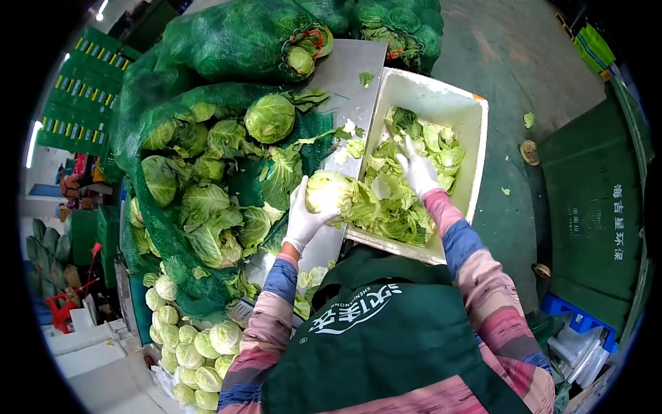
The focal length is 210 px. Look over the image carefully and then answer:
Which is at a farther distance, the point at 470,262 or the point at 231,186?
the point at 231,186

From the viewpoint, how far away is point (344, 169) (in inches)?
23.35

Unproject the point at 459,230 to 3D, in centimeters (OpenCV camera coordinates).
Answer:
(21.6, 3.5, 33.6)

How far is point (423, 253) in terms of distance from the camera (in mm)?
645

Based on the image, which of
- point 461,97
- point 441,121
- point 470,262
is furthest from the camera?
point 441,121

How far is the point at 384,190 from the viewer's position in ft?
2.39

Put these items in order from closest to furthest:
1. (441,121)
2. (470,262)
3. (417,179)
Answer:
(470,262), (417,179), (441,121)

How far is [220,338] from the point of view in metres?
0.51

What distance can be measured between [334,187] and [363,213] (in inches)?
6.06

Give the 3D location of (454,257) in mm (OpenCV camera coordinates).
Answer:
(203, 83, 328)

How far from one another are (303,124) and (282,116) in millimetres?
73

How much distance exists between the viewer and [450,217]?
1.179 feet

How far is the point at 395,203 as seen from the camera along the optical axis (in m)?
0.74

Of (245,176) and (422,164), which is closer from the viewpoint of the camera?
(422,164)

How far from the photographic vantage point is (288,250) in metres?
0.41

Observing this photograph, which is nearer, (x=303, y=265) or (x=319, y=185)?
(x=319, y=185)

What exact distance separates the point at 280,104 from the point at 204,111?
22.2cm

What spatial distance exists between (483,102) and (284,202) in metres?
0.81

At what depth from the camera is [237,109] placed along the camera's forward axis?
54.3 centimetres

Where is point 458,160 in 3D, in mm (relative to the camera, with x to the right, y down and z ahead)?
(525, -222, 809)

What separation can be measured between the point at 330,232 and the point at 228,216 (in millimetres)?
284

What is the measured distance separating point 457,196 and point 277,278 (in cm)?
72.9

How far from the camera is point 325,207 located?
46.2cm
